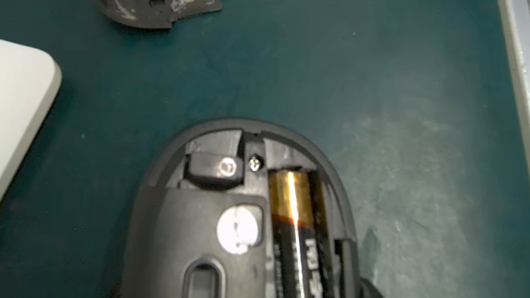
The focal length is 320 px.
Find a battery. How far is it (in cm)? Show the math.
Pixel: (297, 264)
Opposite edges: (275, 264), (320, 260)
Size in the image = √((320 - 275)² + (264 - 260)²) = 45 px
Real size ≈ 1.0 cm
Distance = focal length · real size / size in the image = 320 · 1.0 / 45 = 7.1 cm
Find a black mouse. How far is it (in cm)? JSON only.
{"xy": [240, 286], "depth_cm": 6.8}
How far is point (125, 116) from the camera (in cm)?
12.0
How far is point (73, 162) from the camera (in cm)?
11.3
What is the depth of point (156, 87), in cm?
12.5
